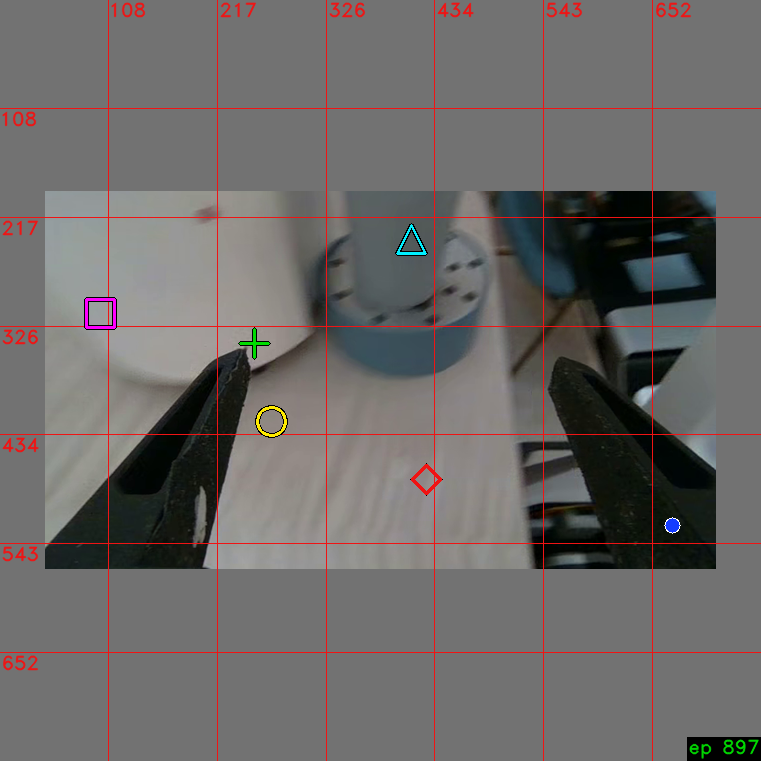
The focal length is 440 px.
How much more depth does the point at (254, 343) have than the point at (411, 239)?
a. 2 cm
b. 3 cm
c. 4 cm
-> c
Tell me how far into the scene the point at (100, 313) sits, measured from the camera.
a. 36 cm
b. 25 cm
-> b
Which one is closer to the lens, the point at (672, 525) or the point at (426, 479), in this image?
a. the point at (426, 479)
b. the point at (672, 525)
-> b
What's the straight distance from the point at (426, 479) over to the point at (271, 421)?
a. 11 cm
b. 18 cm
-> a
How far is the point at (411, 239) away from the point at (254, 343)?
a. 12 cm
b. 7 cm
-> a
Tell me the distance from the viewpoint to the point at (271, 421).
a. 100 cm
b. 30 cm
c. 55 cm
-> b
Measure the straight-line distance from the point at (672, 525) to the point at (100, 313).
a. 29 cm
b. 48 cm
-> a
